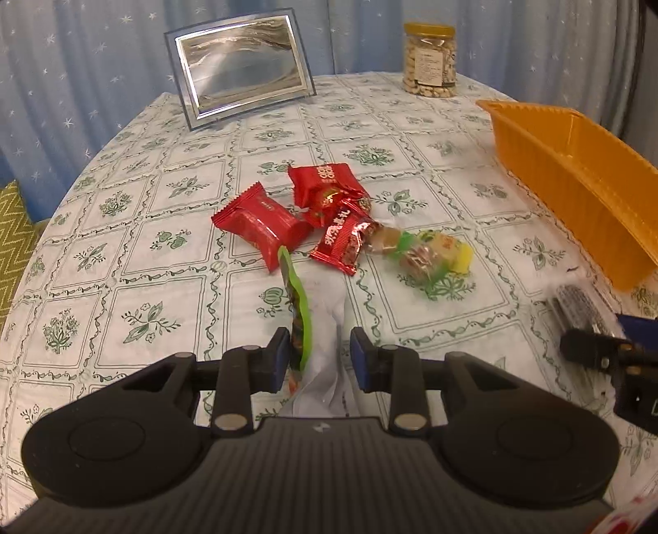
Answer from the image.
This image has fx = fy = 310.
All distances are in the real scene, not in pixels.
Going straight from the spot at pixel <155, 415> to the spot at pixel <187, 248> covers 20.2 cm.
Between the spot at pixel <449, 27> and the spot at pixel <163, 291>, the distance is 58.3 cm.
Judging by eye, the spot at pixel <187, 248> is 23.9 cm from the camera.
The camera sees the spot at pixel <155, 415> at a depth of 5.6 cm.
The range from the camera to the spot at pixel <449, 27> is 39.0 cm.
